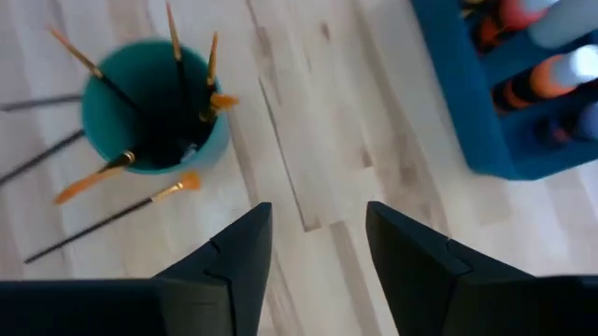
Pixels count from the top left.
What lateral offset do the fingertips have to make up to be aligned with the white cap @ (x=576, y=66)? In centimetres, please.
Right by 20.5 centimetres.
Is moving up or moving down in the wrist cam view what aims the gripper at the white cap @ (x=576, y=66)?
Up.
